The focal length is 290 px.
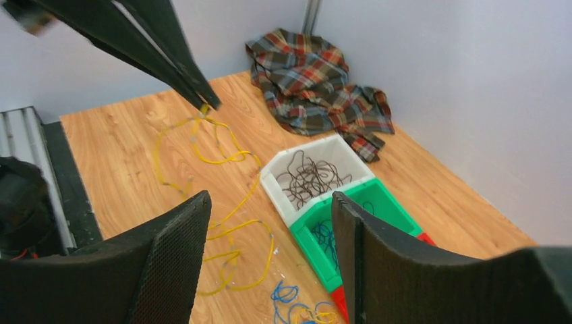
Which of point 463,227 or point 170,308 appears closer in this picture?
point 170,308

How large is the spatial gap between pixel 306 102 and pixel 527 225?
547 millimetres

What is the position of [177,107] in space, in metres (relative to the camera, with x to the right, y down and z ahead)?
(-0.247, -0.123, 0.678)

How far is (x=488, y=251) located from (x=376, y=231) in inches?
24.56

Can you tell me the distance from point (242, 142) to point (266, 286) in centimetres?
31.1

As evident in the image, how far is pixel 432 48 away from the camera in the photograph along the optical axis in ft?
2.078

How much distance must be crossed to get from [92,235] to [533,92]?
802 mm

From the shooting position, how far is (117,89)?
0.684 meters

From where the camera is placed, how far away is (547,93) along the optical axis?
50.5cm

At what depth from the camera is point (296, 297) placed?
44.8cm

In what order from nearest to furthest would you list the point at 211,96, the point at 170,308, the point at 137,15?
the point at 170,308
the point at 137,15
the point at 211,96

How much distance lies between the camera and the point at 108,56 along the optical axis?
2.043 feet

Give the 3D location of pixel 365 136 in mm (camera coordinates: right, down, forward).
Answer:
(199, -57, 699)

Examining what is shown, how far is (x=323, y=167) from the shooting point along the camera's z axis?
0.595 metres

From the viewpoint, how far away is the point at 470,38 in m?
0.569

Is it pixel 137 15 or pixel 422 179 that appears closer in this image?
pixel 137 15

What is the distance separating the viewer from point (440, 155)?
0.703 meters

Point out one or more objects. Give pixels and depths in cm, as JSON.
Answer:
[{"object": "plaid cloth", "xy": [306, 75], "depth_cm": 75.0}]
